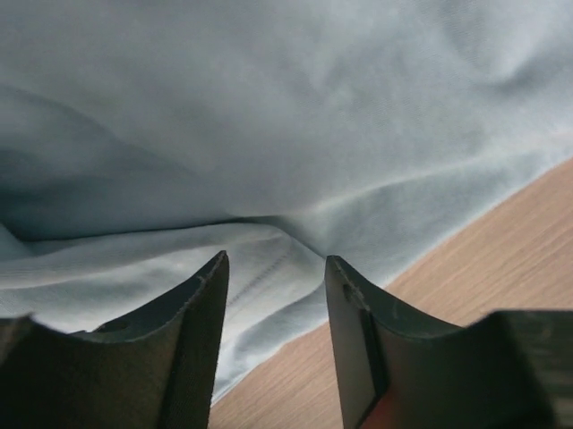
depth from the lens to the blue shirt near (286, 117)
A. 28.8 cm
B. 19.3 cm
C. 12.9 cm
C
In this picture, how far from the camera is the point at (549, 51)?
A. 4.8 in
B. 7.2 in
A
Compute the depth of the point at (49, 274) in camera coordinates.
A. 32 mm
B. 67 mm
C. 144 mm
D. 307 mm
C
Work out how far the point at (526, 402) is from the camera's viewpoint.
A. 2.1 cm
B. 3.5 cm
B
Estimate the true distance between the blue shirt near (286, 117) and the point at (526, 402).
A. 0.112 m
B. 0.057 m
A
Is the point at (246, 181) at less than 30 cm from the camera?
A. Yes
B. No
A
